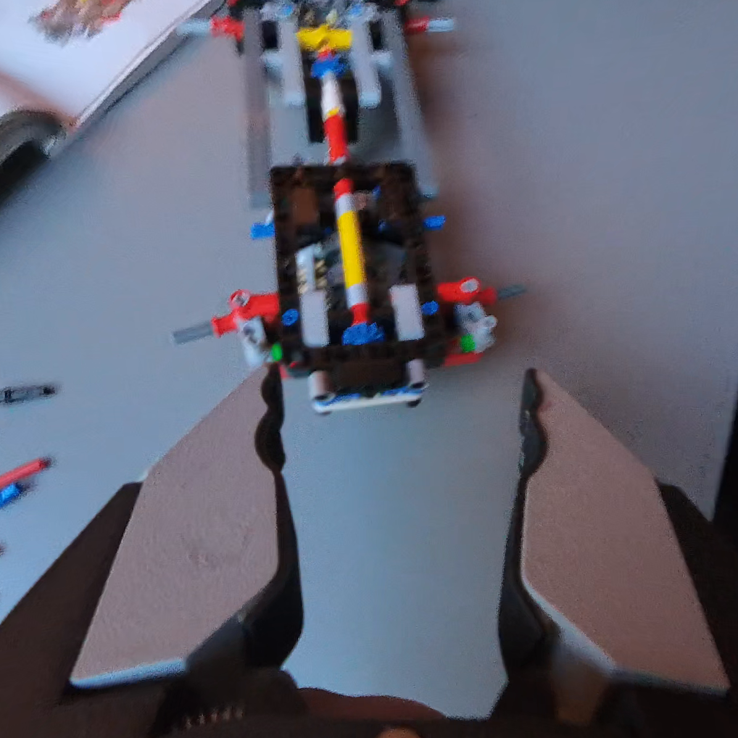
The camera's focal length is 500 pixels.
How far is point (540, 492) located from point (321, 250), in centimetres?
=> 13.4 centimetres
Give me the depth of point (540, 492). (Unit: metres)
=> 0.085 metres
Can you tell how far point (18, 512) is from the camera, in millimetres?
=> 219 millimetres
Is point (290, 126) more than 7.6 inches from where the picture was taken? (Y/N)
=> Y
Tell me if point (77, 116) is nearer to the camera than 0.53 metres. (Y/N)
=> Y
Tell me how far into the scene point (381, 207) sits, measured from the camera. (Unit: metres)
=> 0.200 metres
